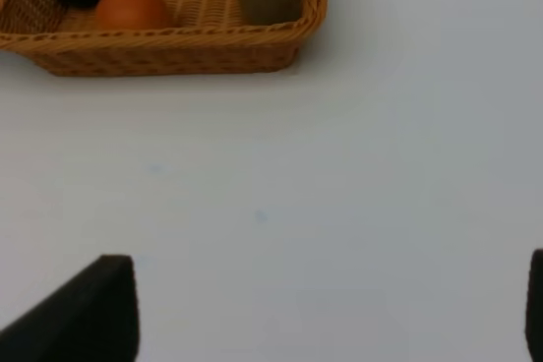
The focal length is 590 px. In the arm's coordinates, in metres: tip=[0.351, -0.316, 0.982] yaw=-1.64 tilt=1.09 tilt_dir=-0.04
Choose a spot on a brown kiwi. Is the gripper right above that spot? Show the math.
Brown kiwi: at (270, 2)
Where the gripper would land: below the image
Gap right in the image ≈ -0.055 m
Gap up in the image ≈ 0.378 m
Image right, in the arm's axes = (cos(yaw), sin(yaw)) = (cos(-1.64), sin(-1.64)) = (-0.069, -0.998)
Image up, in the arm's axes = (-sin(yaw), cos(yaw)) = (0.998, -0.069)
Move = gap right · image right + gap up · image up = -0.055 · (-0.069, -0.998) + 0.378 · (0.998, -0.069) = (0.381, 0.029) m
Target = tip + move = (0.351, -0.316) + (0.381, 0.029) = (0.732, -0.287) m
Distance to move = √(0.381² + 0.029²) = 0.382 m
Lined up (within 0.02 m)? 0.382 ≥ 0.02, so no
